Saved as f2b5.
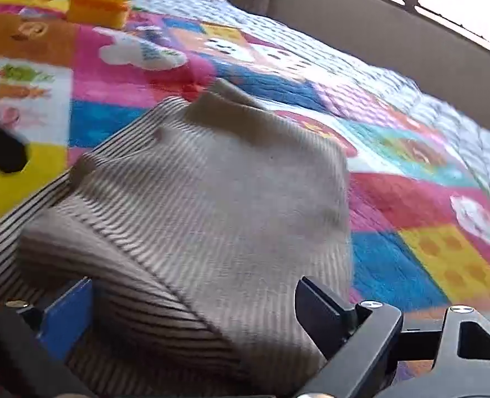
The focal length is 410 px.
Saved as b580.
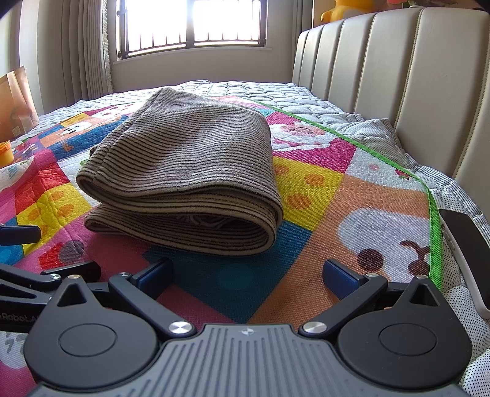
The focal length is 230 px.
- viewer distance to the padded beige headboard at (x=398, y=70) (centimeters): 33
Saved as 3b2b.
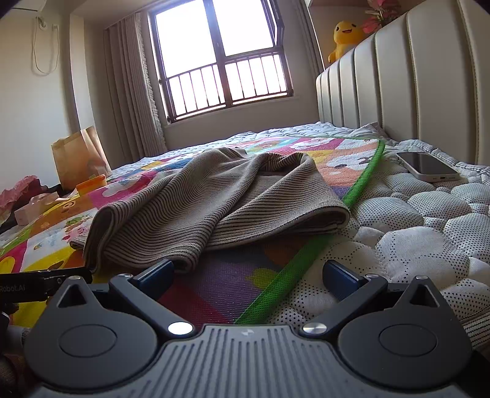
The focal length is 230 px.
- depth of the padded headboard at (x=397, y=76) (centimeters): 39
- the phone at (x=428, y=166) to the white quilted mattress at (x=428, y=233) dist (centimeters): 18
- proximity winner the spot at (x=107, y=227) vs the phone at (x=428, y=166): spot at (x=107, y=227)
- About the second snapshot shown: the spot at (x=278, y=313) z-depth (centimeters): 12
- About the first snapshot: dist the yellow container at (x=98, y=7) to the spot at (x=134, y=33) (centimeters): 9
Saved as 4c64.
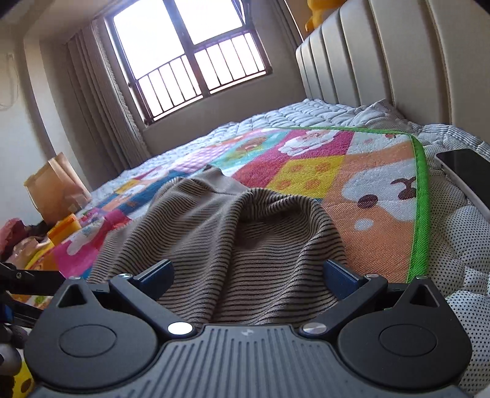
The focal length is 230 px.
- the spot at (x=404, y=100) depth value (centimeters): 34
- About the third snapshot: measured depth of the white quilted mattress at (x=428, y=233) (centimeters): 14
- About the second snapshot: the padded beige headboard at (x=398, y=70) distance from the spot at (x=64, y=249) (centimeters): 59
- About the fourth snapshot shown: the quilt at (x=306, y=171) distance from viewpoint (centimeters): 30
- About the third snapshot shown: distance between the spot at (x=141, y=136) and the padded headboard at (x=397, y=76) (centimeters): 243
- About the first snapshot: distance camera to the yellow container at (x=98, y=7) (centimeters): 65
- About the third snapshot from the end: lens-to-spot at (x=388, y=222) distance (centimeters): 17
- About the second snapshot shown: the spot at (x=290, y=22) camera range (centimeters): 143
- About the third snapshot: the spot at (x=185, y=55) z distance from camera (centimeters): 207
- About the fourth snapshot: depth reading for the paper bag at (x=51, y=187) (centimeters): 86
